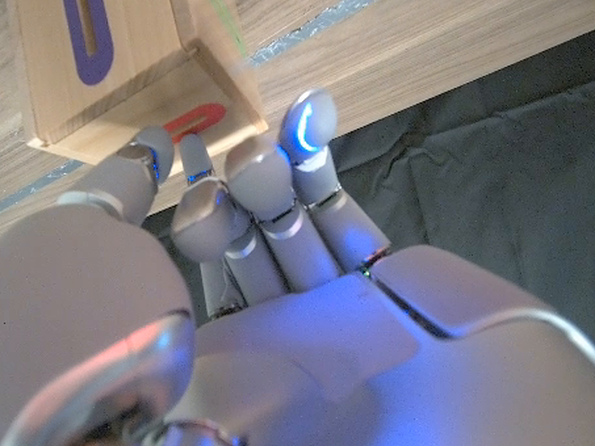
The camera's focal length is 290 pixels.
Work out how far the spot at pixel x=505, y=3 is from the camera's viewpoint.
approx. 31.3cm

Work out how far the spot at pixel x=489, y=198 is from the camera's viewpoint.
approx. 48.9cm

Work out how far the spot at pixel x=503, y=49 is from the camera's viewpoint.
approx. 39.1cm

